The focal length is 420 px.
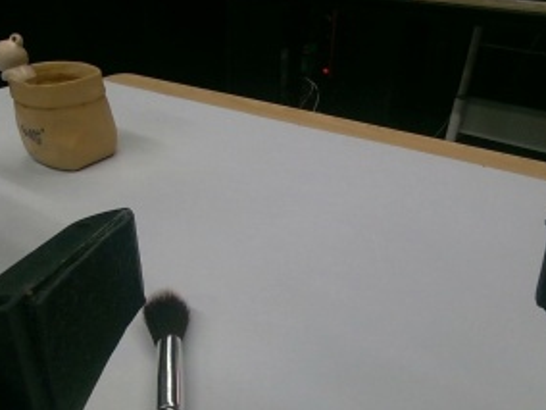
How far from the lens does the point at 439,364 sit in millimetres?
202

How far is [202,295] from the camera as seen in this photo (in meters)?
0.247

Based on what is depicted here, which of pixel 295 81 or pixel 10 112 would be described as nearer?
pixel 10 112

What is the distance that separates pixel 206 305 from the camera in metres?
0.241

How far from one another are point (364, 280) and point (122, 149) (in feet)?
0.928

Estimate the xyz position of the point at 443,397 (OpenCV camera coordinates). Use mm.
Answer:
(79, 89, 186)

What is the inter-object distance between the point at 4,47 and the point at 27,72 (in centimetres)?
2.3

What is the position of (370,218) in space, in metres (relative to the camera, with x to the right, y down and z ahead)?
(0.074, 0.010, 0.314)

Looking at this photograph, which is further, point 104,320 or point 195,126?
point 195,126

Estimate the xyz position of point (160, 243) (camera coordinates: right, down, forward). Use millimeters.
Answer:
(-76, 26, 292)

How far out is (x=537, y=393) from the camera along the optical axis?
0.608 feet

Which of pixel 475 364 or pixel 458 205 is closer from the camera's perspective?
pixel 475 364

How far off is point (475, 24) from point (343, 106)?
36.30 inches

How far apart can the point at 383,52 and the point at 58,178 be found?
1470 millimetres

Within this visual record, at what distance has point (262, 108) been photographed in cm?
57.7

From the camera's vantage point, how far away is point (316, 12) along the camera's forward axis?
74.16 inches

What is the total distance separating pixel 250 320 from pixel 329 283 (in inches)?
2.14

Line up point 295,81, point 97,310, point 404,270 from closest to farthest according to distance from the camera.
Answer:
1. point 97,310
2. point 404,270
3. point 295,81

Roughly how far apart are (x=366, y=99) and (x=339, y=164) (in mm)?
1431

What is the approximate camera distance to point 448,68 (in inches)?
59.71

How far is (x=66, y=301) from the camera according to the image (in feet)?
0.222

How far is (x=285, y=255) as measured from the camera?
279mm

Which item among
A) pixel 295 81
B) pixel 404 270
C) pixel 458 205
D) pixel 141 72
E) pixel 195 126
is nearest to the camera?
pixel 404 270
